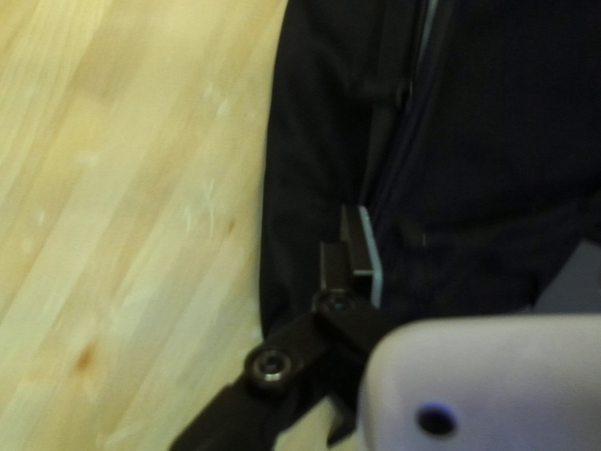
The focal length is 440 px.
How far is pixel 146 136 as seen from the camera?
28.5cm

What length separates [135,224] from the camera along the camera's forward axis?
30.4 cm

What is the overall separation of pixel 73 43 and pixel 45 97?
0.112ft

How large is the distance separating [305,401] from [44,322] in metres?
0.262

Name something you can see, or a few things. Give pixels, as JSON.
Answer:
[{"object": "backpack", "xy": [519, 109]}]

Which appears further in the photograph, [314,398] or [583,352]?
[314,398]

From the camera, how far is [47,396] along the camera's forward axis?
0.320m

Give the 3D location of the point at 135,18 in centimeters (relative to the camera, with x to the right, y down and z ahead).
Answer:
(-9.5, -12.0, 25.6)

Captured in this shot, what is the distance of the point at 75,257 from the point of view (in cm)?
29.3

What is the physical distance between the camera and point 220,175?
1.055 feet

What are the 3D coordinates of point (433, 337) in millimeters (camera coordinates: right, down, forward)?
(23, 19, 76)

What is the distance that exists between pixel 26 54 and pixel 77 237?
111 mm

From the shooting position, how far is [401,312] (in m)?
0.378

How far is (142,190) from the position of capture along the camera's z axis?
0.297 metres

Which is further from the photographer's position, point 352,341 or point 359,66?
point 359,66

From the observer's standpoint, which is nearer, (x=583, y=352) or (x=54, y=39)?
(x=583, y=352)

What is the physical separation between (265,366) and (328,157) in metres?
0.243

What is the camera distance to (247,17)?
0.288 metres
